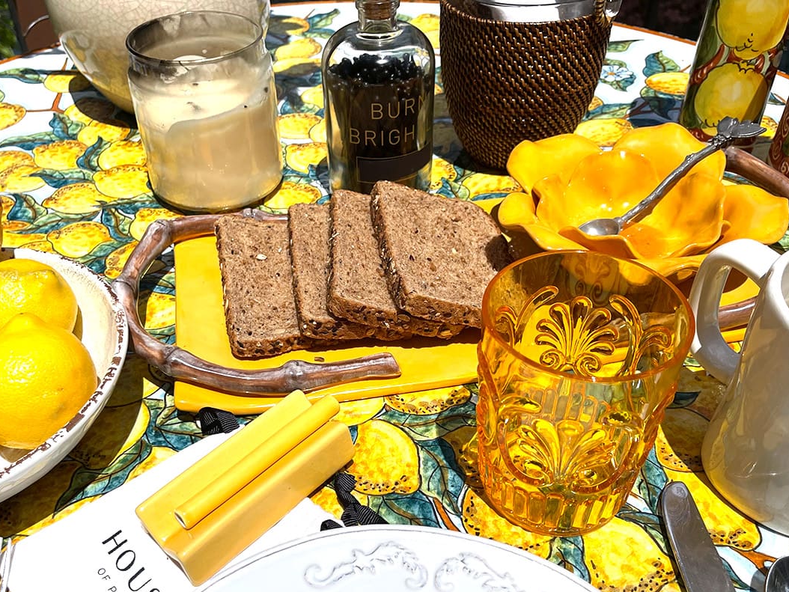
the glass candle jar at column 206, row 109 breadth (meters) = 0.08
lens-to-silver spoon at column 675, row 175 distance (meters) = 0.44
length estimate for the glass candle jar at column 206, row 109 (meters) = 0.11
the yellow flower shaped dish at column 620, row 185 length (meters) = 0.13
